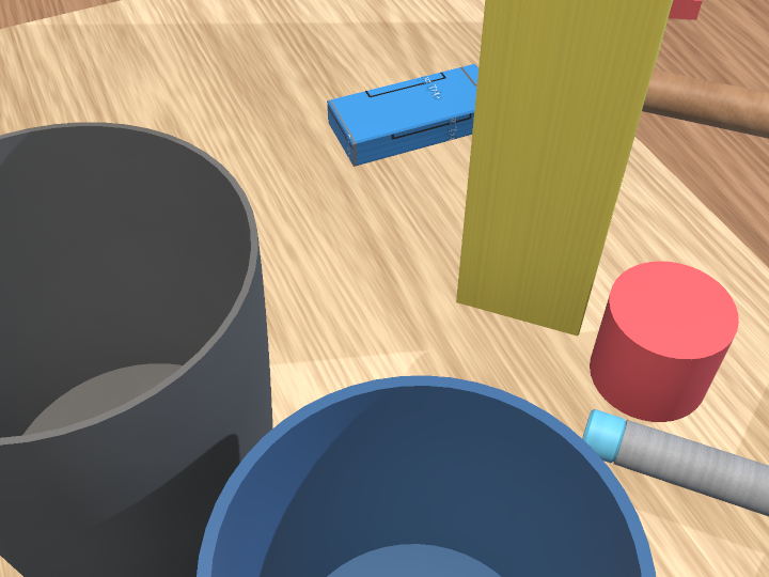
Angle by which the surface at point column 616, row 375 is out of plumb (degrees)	0
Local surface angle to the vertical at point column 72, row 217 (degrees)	3
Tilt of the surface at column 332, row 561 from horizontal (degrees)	80
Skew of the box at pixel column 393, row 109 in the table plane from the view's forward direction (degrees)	68
